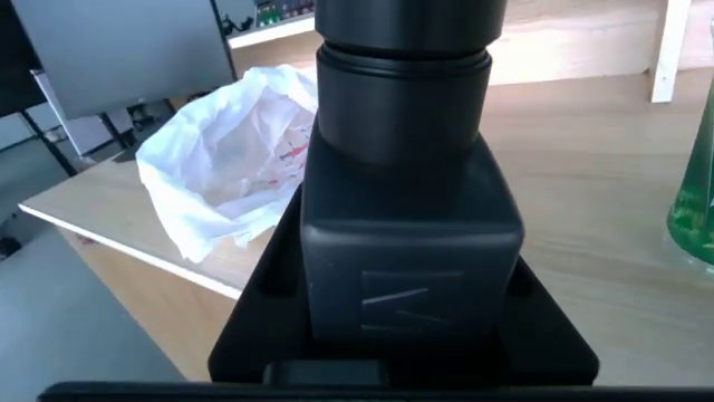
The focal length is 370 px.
The distance between the lens and point (594,199) is 12.9 inches.
Point (527,89) sits 22.1 inches from the camera.
The range from the camera to point (105,180) is 31.8 inches.
Between point (288,105) and point (647,356), the nearer to the camera turns out to be point (647,356).
The distance of point (288,105) from point (594,199) is about 17.6 inches.
Between point (644,370) and point (544,365), the one that comes first in depth is point (544,365).
Going straight from point (644,370) to point (647,356) covers 0.4 inches.
